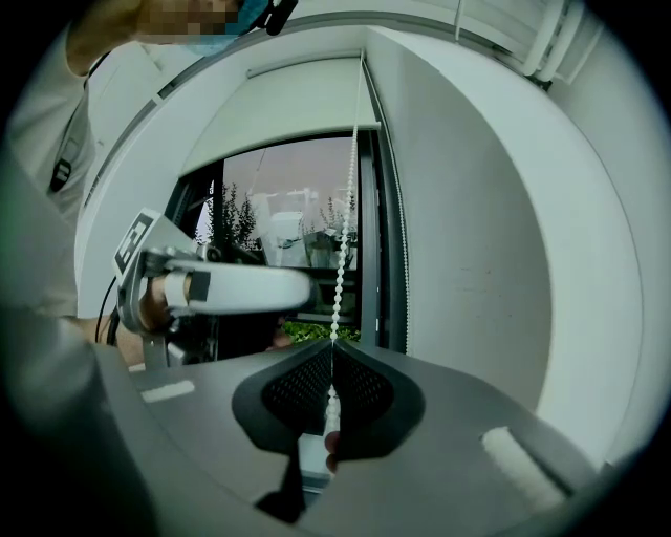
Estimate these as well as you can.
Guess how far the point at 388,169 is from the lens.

12.6 inches

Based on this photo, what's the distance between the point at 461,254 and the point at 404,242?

6.5 inches

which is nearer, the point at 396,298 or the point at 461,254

the point at 461,254

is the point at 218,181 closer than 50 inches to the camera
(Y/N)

Y

